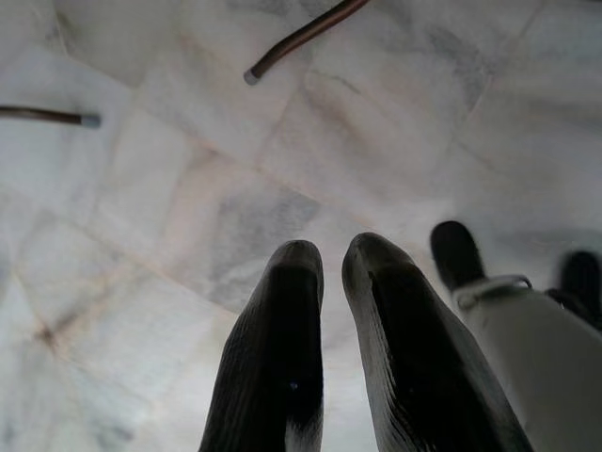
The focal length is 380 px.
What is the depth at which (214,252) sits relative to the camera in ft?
2.329

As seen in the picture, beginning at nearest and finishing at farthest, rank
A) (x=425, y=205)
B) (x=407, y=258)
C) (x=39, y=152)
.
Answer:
(x=407, y=258) < (x=425, y=205) < (x=39, y=152)

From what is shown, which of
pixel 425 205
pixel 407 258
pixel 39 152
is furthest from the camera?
pixel 39 152

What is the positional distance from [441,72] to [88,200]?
707 mm

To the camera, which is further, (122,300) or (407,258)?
(122,300)

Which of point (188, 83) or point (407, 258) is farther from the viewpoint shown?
point (188, 83)

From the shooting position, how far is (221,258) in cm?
70.8

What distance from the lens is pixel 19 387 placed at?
2.667 ft

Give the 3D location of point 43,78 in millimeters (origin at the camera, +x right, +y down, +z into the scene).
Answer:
(-559, -320, 821)

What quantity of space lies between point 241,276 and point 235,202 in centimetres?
13.5

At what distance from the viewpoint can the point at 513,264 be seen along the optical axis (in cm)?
62.8

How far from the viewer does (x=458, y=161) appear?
0.638 m

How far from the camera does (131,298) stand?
74.7 cm

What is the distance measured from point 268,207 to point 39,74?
0.600m

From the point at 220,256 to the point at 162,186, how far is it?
6.90 inches

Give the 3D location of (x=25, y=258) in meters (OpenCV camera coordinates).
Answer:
(-0.581, 0.066, 0.799)

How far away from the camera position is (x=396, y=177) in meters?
0.655

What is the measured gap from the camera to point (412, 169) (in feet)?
2.134

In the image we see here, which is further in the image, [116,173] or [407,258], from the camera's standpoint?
[116,173]

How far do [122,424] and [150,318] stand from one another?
0.764ft

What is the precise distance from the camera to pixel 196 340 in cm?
72.3

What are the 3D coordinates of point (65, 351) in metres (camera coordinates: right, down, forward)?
(-0.492, 0.258, 0.789)

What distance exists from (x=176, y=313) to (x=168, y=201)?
0.693ft
